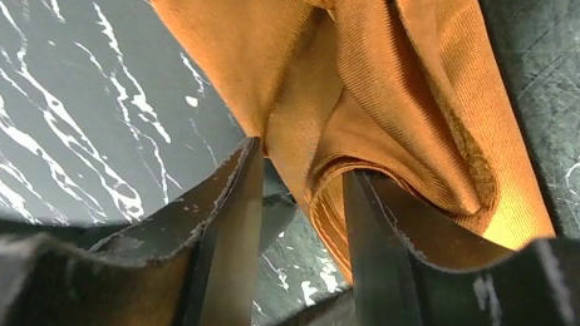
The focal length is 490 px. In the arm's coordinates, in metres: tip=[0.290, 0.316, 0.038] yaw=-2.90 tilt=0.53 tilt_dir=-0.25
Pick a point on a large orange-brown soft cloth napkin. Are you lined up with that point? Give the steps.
Large orange-brown soft cloth napkin: at (325, 13)
Where the gripper would land: (312, 137)
Error right in the image ≈ 0.001 m
Error up in the image ≈ 0.041 m
Image right, in the arm's axes = (cos(yaw), sin(yaw)) = (cos(-2.90), sin(-2.90)) = (-0.971, -0.239)
Image up, in the arm's axes = (-sin(yaw), cos(yaw)) = (0.239, -0.971)
Move = error right × image right + error up × image up = 0.001 × (-0.971, -0.239) + 0.041 × (0.239, -0.971) = (0.009, -0.040) m
Goal = tip + move = (0.290, 0.316) + (0.009, -0.040) = (0.299, 0.276) m
Length of the move = √(0.009² + (-0.040)²) = 0.041 m
Lined up (within 0.02 m)? 0.041 ≥ 0.02, so no
